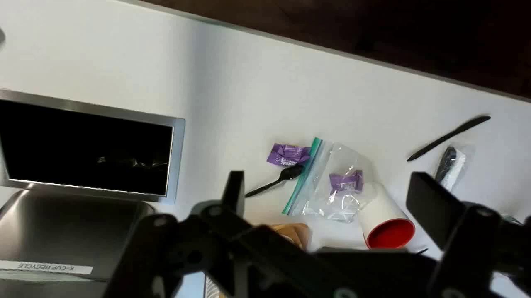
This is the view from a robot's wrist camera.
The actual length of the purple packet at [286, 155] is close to 72 millimeters.
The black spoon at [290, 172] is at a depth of 561 millimeters.
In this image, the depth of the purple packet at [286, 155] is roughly 537 millimeters.
